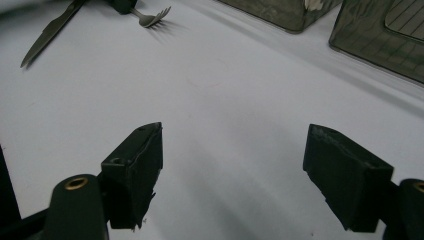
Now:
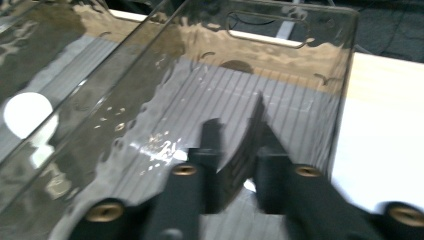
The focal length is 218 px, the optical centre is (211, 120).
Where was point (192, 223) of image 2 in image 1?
on the gripper
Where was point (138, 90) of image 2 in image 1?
out of view
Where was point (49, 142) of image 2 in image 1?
out of view
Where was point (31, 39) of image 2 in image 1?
out of view
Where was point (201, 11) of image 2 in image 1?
out of view
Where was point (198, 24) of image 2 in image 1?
out of view
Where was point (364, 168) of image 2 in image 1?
out of view
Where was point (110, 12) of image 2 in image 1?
out of view
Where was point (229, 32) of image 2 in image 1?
out of view
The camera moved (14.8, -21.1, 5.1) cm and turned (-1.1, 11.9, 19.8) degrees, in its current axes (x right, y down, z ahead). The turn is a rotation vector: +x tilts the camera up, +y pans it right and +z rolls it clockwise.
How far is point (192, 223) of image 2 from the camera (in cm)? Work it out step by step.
In image 1: it moves with the camera, so can't triangulate
Depth: about 5.0 cm
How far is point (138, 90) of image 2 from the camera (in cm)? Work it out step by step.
In image 1: out of view, so can't triangulate
Depth: about 19.6 cm
